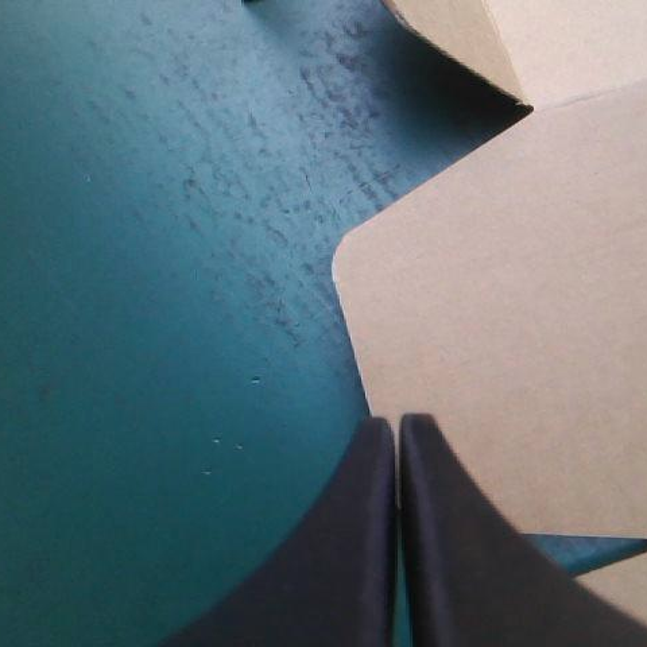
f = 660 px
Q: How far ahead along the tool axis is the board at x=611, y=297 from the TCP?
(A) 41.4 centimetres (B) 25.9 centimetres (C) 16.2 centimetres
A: C
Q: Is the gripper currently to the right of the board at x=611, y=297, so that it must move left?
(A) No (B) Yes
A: A
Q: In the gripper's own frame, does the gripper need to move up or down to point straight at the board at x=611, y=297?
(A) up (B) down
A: B
